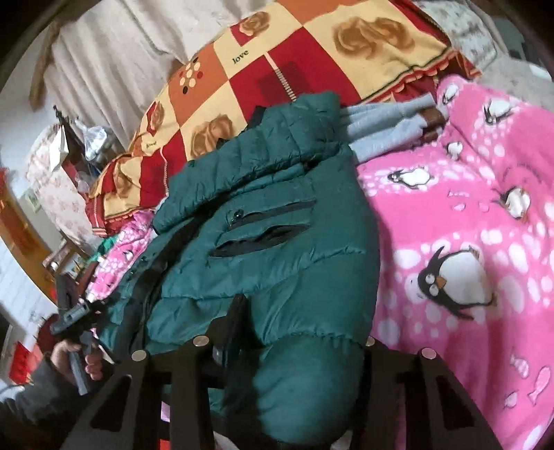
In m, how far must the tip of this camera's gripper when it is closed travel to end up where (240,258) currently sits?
0.055

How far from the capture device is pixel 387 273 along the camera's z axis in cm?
12.5

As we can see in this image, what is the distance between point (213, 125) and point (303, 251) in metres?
0.545

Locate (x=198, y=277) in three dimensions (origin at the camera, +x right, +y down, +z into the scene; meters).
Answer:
(-0.069, 0.029, 0.173)

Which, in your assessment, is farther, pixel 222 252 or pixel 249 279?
pixel 222 252

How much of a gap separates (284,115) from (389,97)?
0.231 m

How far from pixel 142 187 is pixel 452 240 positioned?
82.8 cm

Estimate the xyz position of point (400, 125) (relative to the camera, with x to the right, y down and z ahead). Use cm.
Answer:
(19.2, -18.8, 26.0)

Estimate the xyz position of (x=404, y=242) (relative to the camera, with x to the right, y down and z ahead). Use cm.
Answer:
(8.9, -0.1, 13.3)

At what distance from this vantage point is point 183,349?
0.072m

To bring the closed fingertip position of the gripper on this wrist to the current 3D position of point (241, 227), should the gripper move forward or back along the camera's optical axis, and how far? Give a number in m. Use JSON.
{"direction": "forward", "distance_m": 0.080}

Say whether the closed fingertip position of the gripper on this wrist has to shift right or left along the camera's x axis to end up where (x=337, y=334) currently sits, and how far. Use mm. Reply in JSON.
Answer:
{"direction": "right", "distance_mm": 22}

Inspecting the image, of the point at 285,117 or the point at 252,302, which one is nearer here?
the point at 252,302

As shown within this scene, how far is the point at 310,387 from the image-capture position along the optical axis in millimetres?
60

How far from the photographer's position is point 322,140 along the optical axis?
27.0cm

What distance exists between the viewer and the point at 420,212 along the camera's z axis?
145 millimetres

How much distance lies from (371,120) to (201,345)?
1.309 feet

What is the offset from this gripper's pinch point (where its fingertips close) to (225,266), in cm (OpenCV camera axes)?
(-4.4, -1.8, 3.8)

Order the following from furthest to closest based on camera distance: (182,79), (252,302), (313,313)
(182,79) > (252,302) > (313,313)

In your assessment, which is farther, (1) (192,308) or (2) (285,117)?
(2) (285,117)

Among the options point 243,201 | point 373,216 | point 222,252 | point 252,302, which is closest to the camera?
point 252,302

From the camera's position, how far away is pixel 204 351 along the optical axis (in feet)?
0.238

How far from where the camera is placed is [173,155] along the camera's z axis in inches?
24.23

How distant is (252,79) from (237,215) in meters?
0.437

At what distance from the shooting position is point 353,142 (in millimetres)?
336

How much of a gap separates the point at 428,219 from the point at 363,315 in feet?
0.341

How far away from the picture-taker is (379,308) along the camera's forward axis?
113mm
